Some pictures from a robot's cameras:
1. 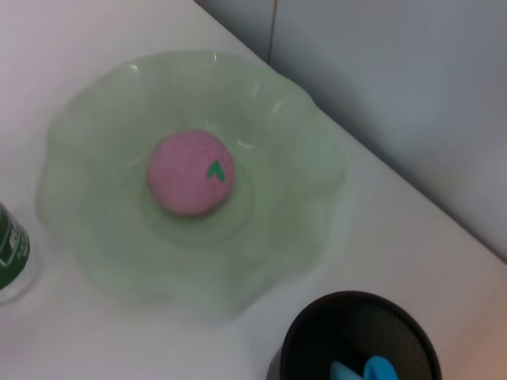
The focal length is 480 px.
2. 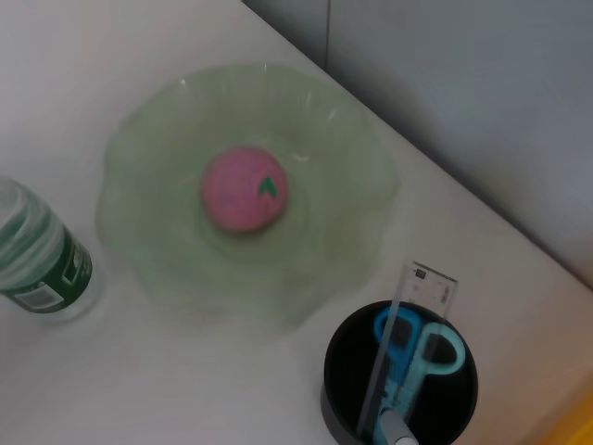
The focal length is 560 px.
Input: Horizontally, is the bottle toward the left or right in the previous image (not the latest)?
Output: left
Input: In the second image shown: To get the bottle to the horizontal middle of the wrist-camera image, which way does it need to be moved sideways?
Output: right
